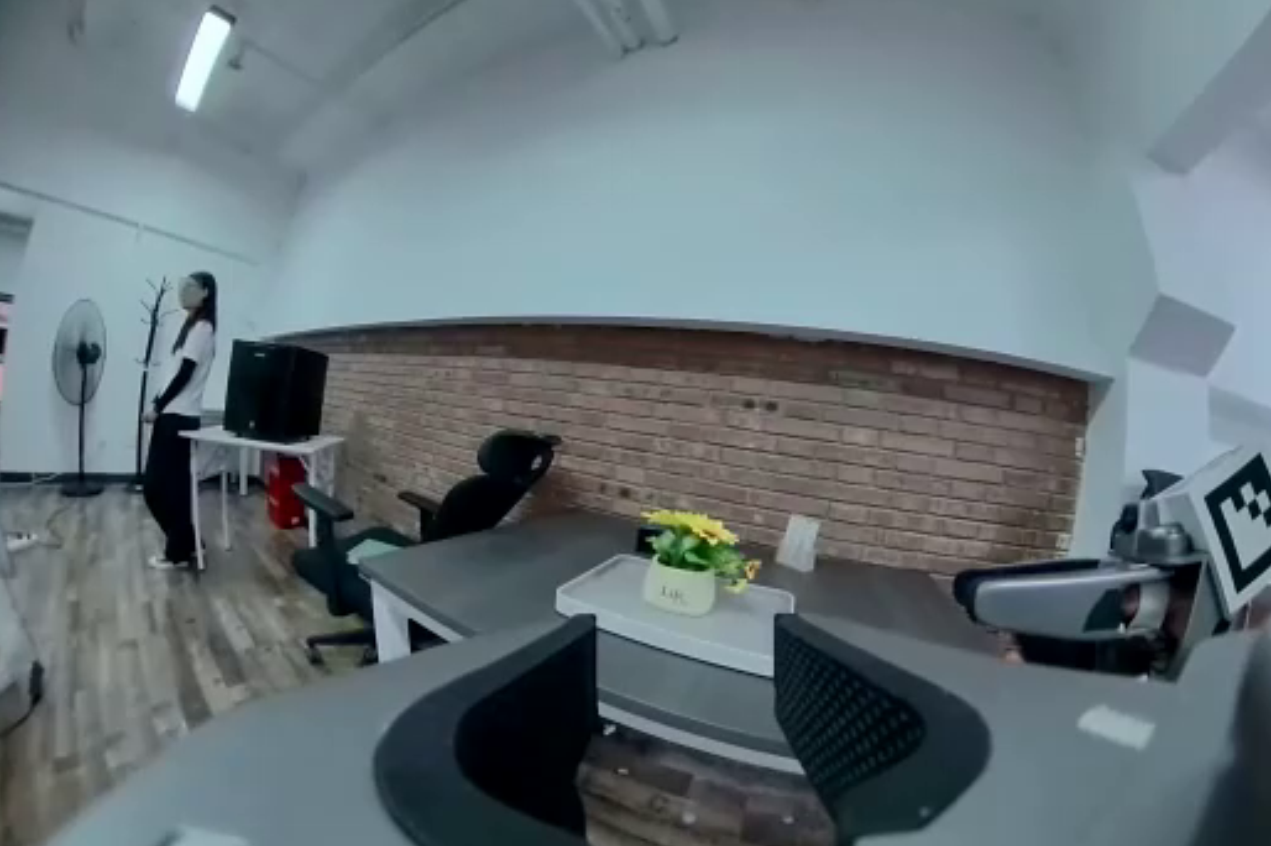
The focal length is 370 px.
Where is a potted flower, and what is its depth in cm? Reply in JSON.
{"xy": [693, 550], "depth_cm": 60.1}
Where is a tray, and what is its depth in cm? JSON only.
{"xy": [733, 636], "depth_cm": 54.6}
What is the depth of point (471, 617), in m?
0.497
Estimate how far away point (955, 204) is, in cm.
86.3
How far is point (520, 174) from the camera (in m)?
1.289
